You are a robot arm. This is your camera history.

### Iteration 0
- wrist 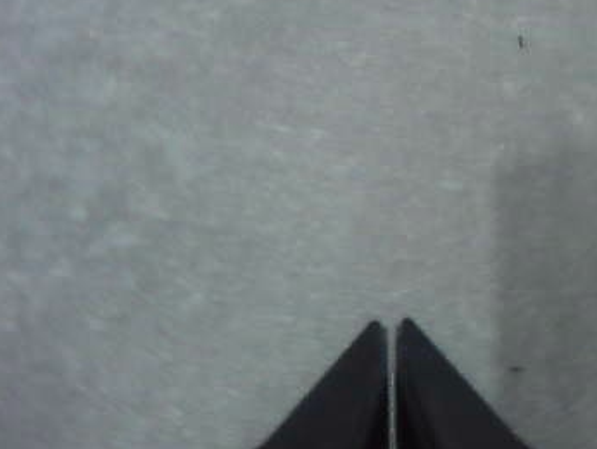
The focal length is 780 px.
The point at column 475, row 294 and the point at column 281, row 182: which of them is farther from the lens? The point at column 281, row 182.

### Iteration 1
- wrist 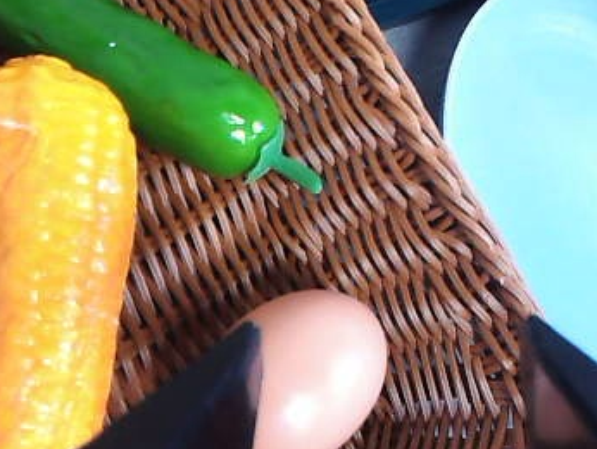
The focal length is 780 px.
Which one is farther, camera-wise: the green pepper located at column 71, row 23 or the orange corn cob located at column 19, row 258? The green pepper.
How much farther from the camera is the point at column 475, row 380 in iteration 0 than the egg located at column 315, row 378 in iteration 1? 5.4cm.
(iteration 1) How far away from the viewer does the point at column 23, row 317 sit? About 18.0cm.
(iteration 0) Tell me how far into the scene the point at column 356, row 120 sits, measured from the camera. About 38.9cm.
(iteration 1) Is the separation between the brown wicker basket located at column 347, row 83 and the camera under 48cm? Yep.
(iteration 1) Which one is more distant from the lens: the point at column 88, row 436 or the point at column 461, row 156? The point at column 461, row 156.
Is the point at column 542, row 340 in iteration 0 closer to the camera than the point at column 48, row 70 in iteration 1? Nope.
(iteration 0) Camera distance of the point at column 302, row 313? About 29.1cm.
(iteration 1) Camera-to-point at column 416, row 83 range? About 31.9cm.
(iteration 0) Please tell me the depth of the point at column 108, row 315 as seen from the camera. About 29.2cm.
